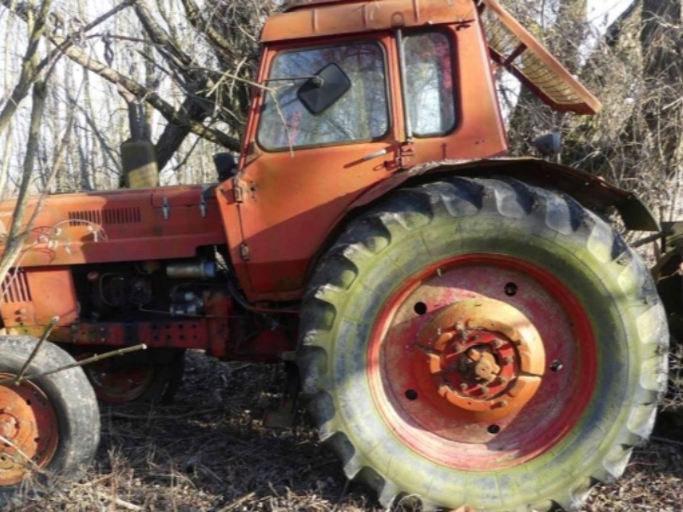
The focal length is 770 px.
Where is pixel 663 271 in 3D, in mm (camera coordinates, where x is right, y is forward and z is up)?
(1682, 4034, -80)

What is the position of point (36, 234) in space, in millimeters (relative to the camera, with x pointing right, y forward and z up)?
(-1582, 3990, 113)

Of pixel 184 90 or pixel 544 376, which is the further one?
pixel 184 90

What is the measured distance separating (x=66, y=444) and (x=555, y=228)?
2.40 meters

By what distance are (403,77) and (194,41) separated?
3549 mm

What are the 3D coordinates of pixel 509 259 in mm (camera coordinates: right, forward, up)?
(715, 3288, -14)

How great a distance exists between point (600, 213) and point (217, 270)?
6.58ft

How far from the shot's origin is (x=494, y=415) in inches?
132

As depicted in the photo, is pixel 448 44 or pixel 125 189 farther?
pixel 125 189

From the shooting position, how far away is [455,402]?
3338 mm

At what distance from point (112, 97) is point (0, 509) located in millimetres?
7442

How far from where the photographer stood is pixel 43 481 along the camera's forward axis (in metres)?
3.57

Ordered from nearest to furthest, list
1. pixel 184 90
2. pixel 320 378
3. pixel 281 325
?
pixel 320 378, pixel 281 325, pixel 184 90

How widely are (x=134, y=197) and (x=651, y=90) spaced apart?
14.1ft

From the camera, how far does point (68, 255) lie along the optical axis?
4065mm

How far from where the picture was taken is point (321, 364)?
3.21 meters

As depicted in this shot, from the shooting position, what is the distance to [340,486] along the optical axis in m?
3.49

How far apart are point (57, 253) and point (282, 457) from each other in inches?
62.9

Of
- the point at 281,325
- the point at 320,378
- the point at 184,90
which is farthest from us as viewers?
the point at 184,90

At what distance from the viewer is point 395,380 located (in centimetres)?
343

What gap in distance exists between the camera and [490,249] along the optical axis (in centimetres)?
325

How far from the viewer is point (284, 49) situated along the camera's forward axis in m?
3.51

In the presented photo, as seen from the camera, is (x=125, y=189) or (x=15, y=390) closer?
(x=15, y=390)
